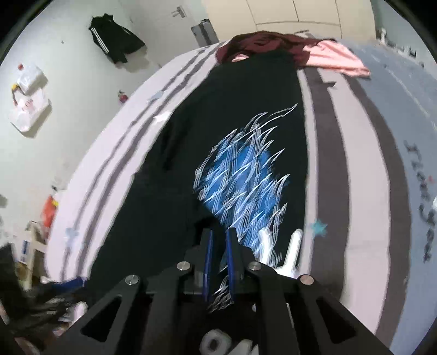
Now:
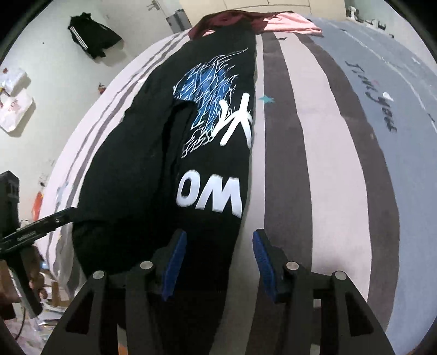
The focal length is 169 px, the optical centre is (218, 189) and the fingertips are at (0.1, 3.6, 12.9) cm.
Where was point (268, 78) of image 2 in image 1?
[321, 182]
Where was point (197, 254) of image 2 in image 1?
out of view
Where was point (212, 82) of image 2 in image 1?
[251, 175]
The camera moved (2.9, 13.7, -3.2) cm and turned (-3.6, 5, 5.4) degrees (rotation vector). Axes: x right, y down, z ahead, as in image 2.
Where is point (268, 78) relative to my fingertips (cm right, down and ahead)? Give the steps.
In image 1: (321, 182)
Lens distortion: too large to triangulate
Depth by eye ≈ 21.2 cm
Right of the camera ≈ 7.8 cm
Down from the camera ≈ -17.2 cm
Offset = (right, down, depth) − fingertips = (7.8, -17.2, 21.2) − (0.1, 3.6, 12.9) = (7.7, -20.8, 8.3) cm
If I closed now, would that point be between the fingertips? no
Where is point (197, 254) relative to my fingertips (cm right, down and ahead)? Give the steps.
In image 1: out of view, so can't triangulate
Depth by eye ≈ 12.7 cm
Right of the camera ≈ -1.6 cm
Down from the camera ≈ 5.2 cm
Offset = (right, down, depth) − fingertips = (-1.6, 5.2, 12.7) − (0.1, 3.6, 12.9) = (-1.7, 1.6, -0.2) cm
If I closed now, would that point be between the fingertips? maybe
